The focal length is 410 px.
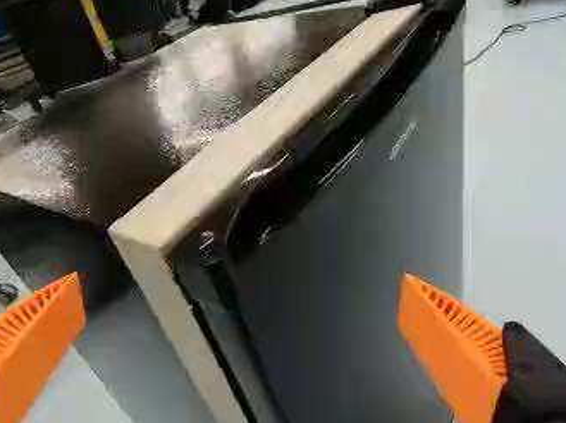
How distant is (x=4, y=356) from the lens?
12.0cm

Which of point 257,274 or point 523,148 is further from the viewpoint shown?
point 523,148

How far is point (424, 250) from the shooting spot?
0.486 meters

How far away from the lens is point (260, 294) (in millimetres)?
225

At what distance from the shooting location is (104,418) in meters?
1.005

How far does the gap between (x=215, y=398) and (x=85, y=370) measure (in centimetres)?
101.1

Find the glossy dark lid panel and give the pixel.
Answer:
(176,98)

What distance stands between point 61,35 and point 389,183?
4.103 metres

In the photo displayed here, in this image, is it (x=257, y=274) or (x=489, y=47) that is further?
(x=489, y=47)

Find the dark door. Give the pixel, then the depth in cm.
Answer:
(356,251), 32.3 cm

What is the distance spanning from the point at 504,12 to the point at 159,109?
3.268 metres

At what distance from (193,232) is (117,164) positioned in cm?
12.8

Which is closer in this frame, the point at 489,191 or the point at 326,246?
the point at 326,246

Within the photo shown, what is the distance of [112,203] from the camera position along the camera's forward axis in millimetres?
256

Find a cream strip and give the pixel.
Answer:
(245, 140)

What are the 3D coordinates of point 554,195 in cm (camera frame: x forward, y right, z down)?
(138.9, 86.0, -5.5)

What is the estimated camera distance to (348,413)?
14.46 inches

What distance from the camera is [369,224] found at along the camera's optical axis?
1.096 ft

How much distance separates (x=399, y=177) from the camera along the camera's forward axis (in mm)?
375

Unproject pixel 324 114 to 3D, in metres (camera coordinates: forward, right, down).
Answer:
(0.304, 0.030, -0.072)
